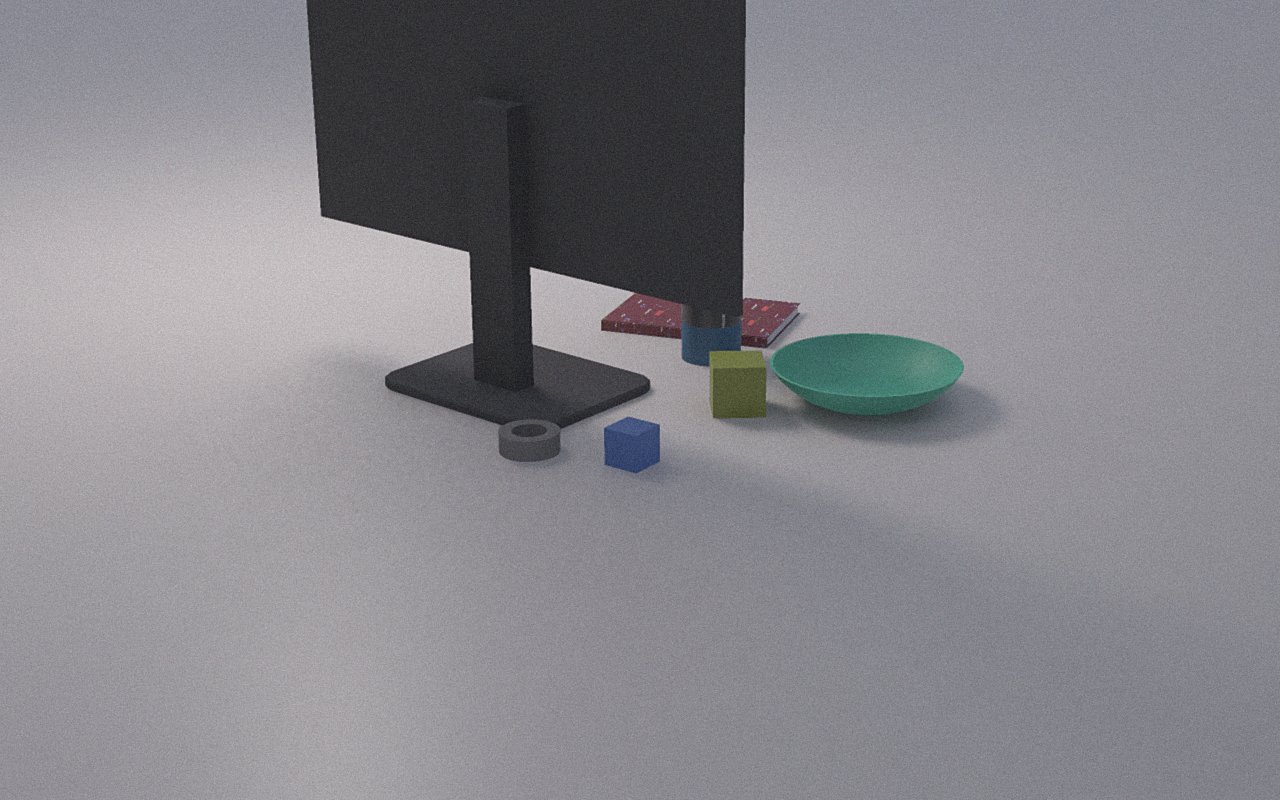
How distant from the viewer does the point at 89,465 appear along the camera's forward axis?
1.696 m

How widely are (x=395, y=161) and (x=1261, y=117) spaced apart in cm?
163.1

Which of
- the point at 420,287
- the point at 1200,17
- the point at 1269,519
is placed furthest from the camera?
the point at 1200,17

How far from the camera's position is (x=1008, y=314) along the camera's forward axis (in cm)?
207.5

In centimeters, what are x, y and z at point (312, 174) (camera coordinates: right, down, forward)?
(-45.4, -31.2, 269.4)

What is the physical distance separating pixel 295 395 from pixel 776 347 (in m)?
0.486

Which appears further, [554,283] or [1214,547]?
[554,283]

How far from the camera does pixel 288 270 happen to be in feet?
7.395

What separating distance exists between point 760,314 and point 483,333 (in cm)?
34.4

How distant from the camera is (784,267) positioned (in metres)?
2.248

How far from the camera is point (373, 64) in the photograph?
1.877 metres

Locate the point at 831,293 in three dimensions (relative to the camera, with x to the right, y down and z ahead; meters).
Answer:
(0.212, -0.118, 2.152)

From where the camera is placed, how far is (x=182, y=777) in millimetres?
1210

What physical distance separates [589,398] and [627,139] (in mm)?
260

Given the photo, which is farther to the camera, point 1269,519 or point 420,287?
point 420,287

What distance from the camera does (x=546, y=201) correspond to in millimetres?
1775

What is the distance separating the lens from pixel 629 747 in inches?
48.81
